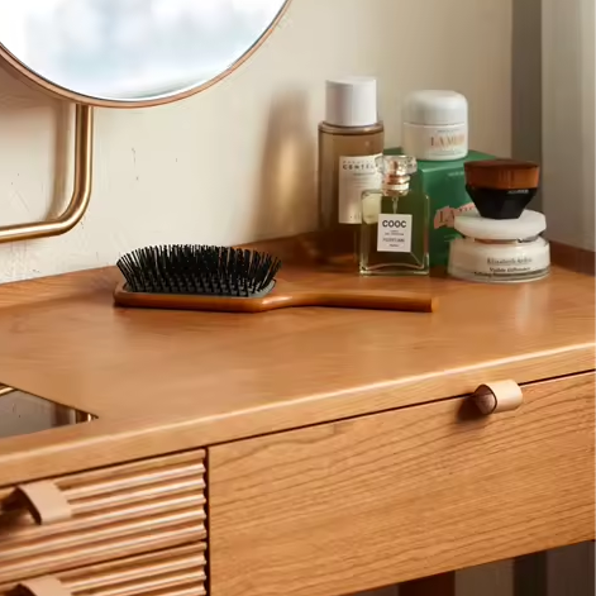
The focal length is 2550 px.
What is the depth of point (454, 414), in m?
1.890
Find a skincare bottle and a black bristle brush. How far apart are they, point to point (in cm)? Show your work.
Skincare bottle: pixel (347, 161), depth ≈ 221.0 cm
Black bristle brush: pixel (233, 284), depth ≈ 208.2 cm
Offset across the image ≈ 14.6 cm
Depth offset = 221.0 - 208.2 = 12.8 cm
Total distance = √(offset across the image² + depth offset²) = √(14.6² + 12.8²) = 19.4 cm
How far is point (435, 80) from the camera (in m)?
2.371
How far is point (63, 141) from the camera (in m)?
2.145
